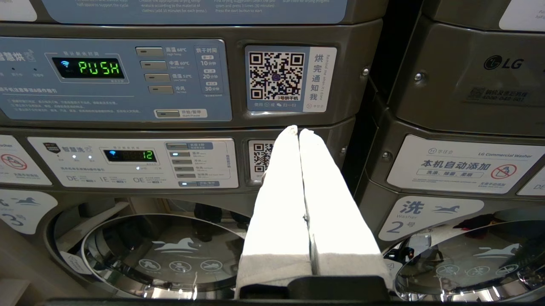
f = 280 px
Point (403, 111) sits 38.5 centimeters from the camera.
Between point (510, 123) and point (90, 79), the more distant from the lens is point (510, 123).
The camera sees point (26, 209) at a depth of 51.4 centimeters.
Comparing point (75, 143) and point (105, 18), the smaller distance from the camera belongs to point (105, 18).
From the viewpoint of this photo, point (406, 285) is 74.9 centimeters away.
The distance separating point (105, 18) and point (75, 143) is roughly 19.7 centimeters.
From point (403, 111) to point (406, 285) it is 57.7 centimeters.
